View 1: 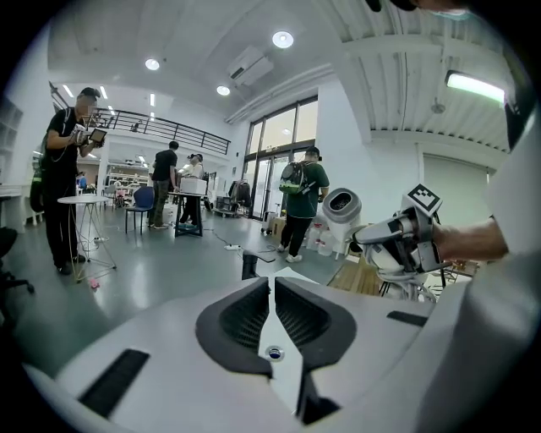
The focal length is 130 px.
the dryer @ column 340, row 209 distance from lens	0.20 m.
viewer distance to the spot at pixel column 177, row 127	4.02 m.
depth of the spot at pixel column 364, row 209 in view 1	2.20 m.
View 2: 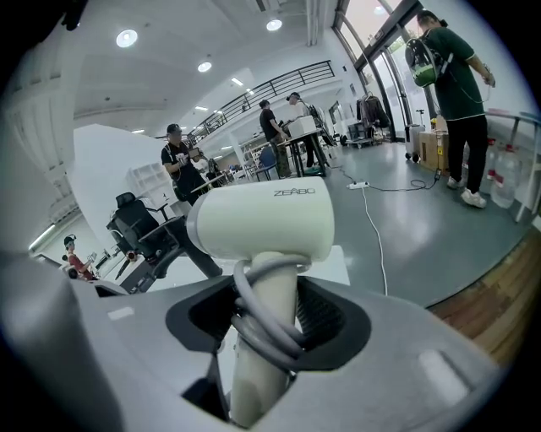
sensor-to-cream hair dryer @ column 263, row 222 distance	0.08 m.
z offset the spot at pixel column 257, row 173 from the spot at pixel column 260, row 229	2.43 m.
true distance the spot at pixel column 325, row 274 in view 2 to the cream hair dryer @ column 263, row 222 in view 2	0.19 m.
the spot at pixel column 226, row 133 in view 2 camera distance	5.22 m.
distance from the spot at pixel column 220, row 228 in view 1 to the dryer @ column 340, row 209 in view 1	2.98 m.
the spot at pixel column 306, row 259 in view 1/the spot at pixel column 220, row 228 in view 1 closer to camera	The spot at pixel column 306, row 259 in view 1.
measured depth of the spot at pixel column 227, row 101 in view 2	4.94 m.
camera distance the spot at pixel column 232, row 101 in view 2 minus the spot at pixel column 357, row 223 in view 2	3.80 m.
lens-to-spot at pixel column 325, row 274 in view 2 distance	0.20 m.
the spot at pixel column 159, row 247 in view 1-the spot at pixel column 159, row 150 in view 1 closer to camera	The spot at pixel column 159, row 247 in view 1.
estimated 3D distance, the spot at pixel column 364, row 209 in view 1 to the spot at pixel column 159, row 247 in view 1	3.51 m.
